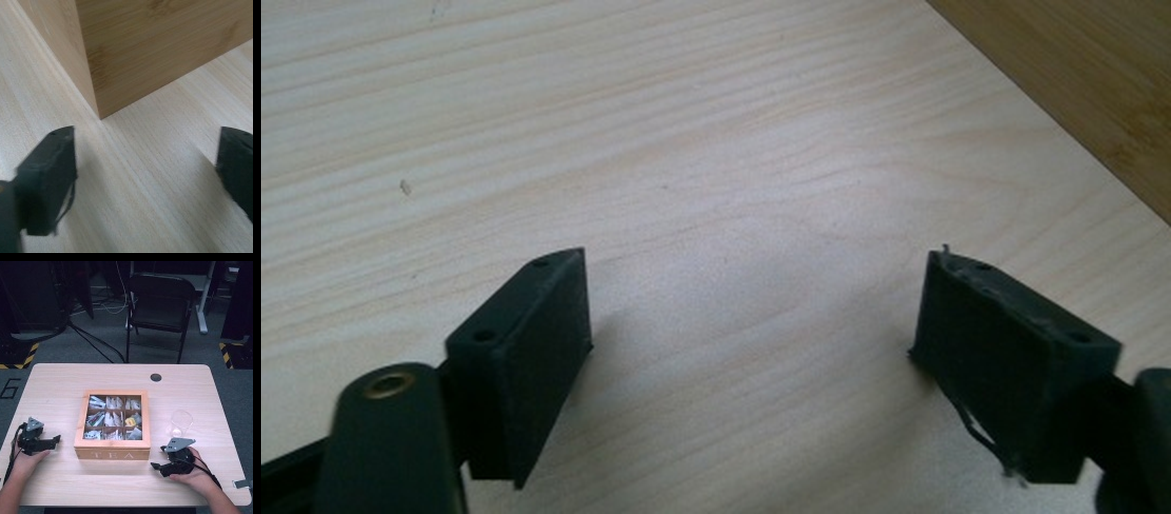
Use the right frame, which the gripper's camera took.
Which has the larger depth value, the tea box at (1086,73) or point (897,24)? point (897,24)
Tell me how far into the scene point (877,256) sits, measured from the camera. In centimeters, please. roughly 11.4 centimeters
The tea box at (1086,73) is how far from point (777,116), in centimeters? roughly 8.2 centimeters
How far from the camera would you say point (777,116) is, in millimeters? roughly 137 millimeters
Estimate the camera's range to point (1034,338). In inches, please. roughly 2.4 inches
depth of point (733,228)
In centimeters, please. roughly 11.8 centimeters
